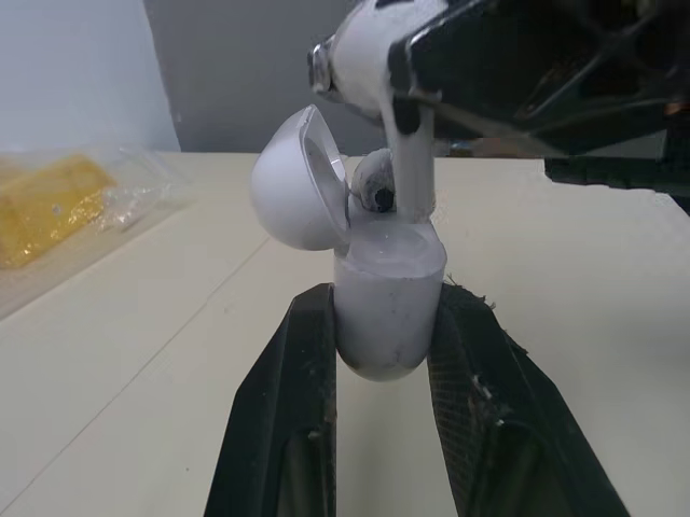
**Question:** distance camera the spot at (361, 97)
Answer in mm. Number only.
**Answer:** 69

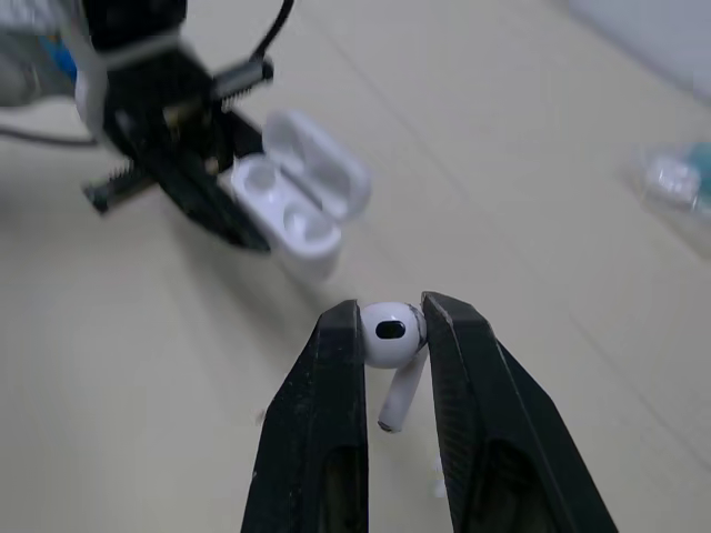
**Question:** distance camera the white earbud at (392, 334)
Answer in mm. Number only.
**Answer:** 95

